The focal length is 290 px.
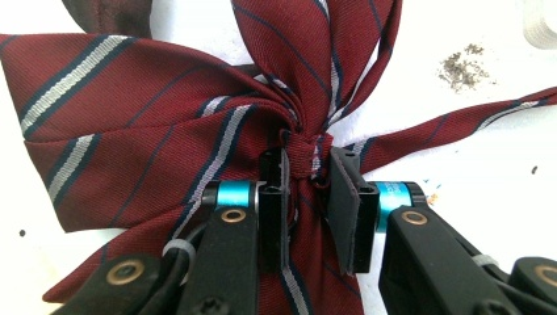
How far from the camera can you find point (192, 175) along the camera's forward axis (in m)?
0.095

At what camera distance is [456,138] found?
0.110 meters

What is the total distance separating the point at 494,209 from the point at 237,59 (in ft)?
0.365

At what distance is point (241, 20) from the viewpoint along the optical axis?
8.5 centimetres

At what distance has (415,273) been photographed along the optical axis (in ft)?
0.184

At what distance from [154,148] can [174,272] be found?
4.7cm

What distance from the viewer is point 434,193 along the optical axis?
0.108 meters

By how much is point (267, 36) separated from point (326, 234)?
0.214 ft

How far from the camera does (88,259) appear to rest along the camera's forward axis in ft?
0.317

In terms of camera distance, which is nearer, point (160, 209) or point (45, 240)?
point (160, 209)

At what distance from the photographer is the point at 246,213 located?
7.0 cm

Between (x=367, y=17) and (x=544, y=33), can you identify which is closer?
(x=367, y=17)

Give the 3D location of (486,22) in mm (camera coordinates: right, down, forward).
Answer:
(85, -55, 115)

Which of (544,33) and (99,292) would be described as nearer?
(99,292)

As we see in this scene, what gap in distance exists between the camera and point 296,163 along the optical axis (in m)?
0.093

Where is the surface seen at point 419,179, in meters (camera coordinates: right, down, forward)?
(0.054, 0.008, 0.109)

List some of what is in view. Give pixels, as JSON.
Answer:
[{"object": "striped maroon bow tie", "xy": [150, 124]}]

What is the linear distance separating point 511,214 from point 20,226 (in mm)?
198
